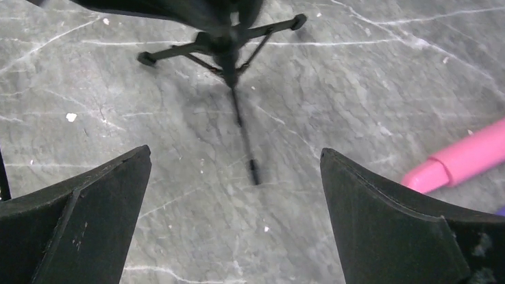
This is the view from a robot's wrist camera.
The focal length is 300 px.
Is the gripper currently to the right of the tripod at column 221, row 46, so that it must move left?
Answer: Yep
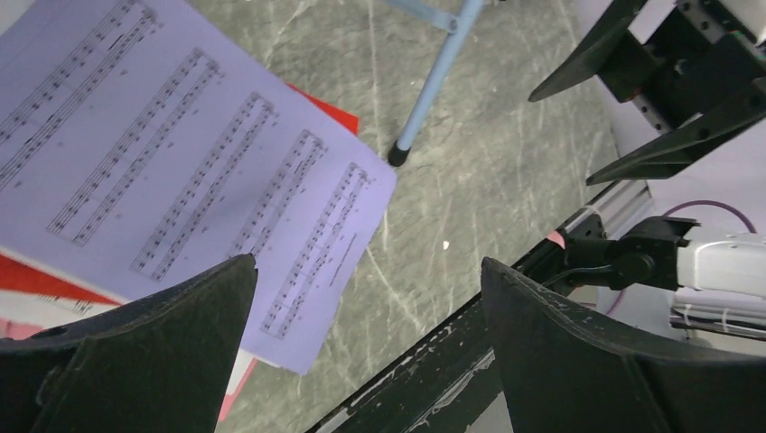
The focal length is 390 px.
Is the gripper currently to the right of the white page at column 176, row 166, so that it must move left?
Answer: Yep
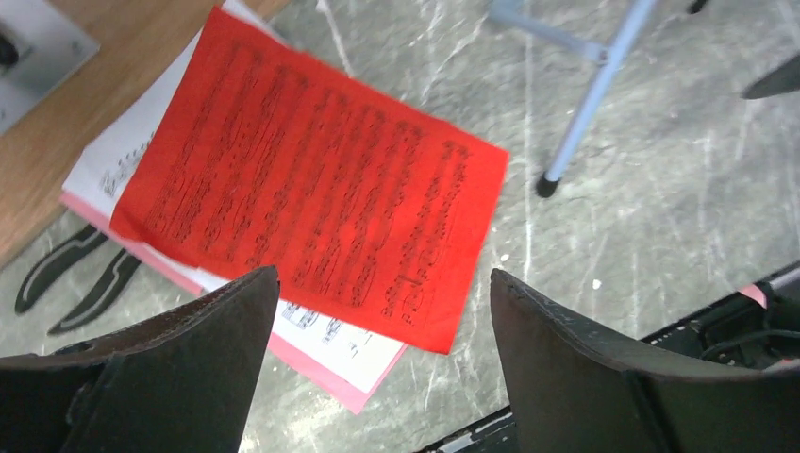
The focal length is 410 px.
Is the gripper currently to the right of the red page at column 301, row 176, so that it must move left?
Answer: Yep
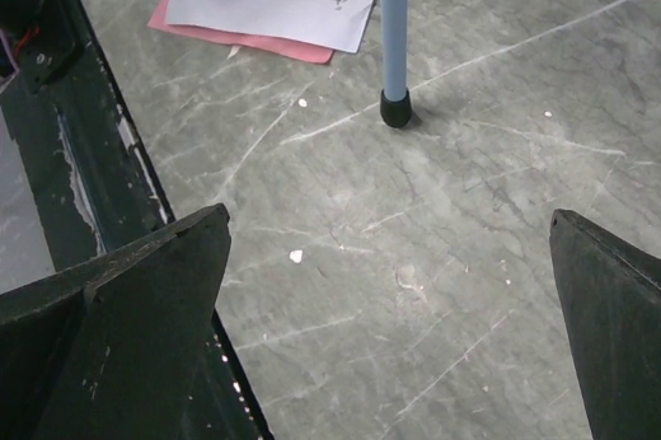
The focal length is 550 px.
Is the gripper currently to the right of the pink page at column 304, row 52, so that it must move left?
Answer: Yep
